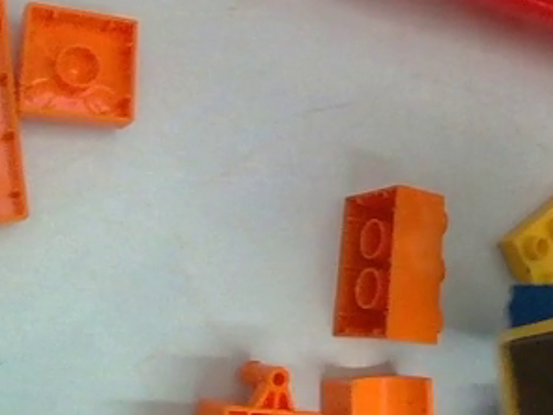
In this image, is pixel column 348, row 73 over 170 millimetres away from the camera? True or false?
true
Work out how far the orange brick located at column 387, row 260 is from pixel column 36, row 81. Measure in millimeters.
120 millimetres
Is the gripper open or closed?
Can't tell, no gripper is clearly visible
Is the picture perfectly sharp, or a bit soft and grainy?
A bit soft and grainy
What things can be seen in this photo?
Toy building bricks on a pale surface
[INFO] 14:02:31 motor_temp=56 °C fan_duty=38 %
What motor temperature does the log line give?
56 °C
